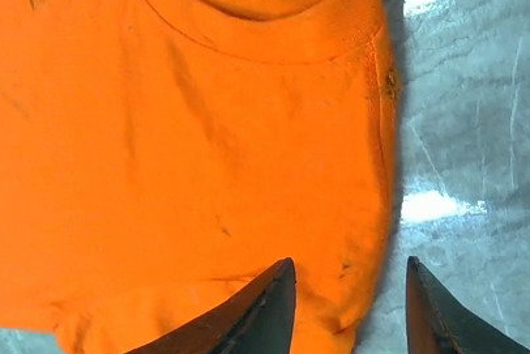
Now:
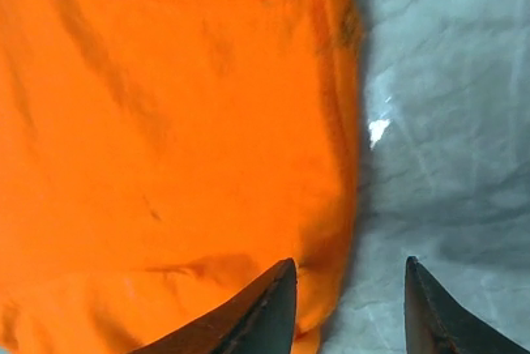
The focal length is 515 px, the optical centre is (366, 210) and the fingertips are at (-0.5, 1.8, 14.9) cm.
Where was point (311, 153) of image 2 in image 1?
[357, 177]
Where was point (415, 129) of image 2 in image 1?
[439, 159]
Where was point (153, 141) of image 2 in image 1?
[231, 170]
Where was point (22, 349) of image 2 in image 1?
out of view
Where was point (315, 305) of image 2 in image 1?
[350, 310]
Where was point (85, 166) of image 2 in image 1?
[172, 191]
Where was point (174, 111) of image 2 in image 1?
[251, 145]
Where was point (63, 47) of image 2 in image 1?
[171, 97]
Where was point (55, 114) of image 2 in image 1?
[155, 148]
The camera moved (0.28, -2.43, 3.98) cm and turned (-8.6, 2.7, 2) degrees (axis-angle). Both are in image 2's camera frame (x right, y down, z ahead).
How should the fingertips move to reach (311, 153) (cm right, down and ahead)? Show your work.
Same point in image 1: (357, 177)
Lens distortion: small
With the camera's turn undone = (357, 177) rotated by (8.6, -2.7, -2) degrees = (330, 99)
Disparity in y = 99 - 153 = -54 px
Pixels from centre = 99 - 210 = -111 px
Depth = (focal length × move down - pixels from centre × move ahead) / disparity = (515 × (-2.43) - (-111) × 3.98) / (-54) = (-1251.45 - (-441.78)) / (-54) = -809.67 / (-54) = 15.0 cm
Right of the camera = (x - centre x) × depth / focal length = (311 - 366) × 15.0 / 515 = -1.6 cm
Down from the camera = (y - centre y) × depth / focal length = (153 - 210) × 15.0 / 515 = -1.7 cm
Offset = (right, down, depth) - fingertips = (-1.6, -1.7, 15.0) - (-0.5, 1.8, 14.9) = (-1.1, -3.5, 0.1) cm
Between the fingers? no
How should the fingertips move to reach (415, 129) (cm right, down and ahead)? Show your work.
Same point in image 1: (439, 159)
Lens distortion: small
With the camera's turn undone = (439, 159) rotated by (8.6, -2.7, -2) degrees = (413, 77)
Disparity in y = 77 - 129 = -52 px
Pixels from centre = 77 - 210 = -133 px
Depth = (focal length × move down - pixels from centre × move ahead) / disparity = (515 × (-2.43) - (-133) × 3.98) / (-52) = (-1251.45 - (-529.34)) / (-52) = -722.11 / (-52) = 13.9 cm
Right of the camera = (x - centre x) × depth / focal length = (415 - 366) × 13.9 / 515 = 1.3 cm
Down from the camera = (y - centre y) × depth / focal length = (129 - 210) × 13.9 / 515 = -2.2 cm
Offset = (right, down, depth) - fingertips = (1.3, -2.2, 13.9) - (-0.5, 1.8, 14.9) = (1.8, -4.0, -1.0) cm
Between the fingers? no
